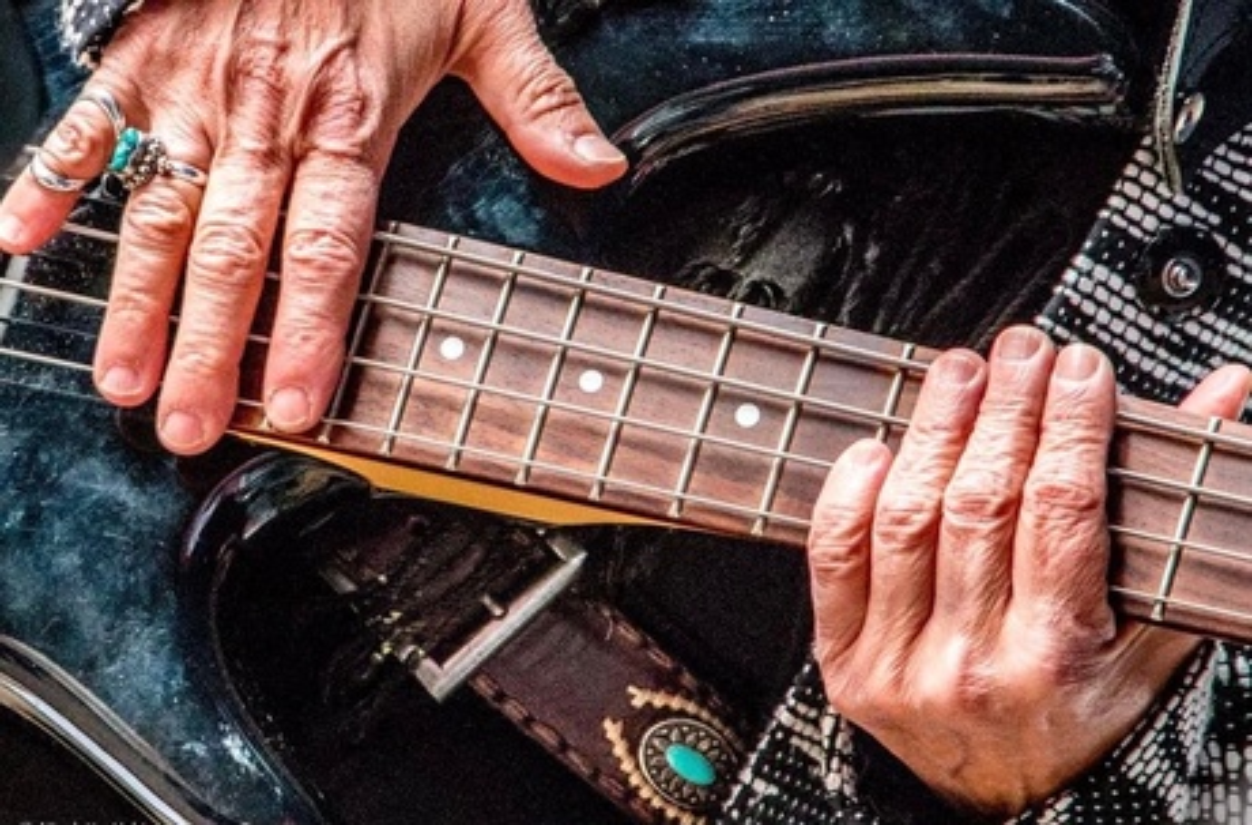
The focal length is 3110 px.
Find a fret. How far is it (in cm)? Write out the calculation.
Position in the image: (553, 377)
Edge pixels: (521, 483), (589, 268)
Size in pixels = √((589 - 521)² + (483 - 268)²) = 225 px
True size ≈ 5.8 cm
Distance from the camera = focal length × true size / size in pixels = 3110 × 5.8 / 225 = 80.2 cm
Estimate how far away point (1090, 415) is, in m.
0.75
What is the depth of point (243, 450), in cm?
84.3
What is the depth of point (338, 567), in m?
0.90
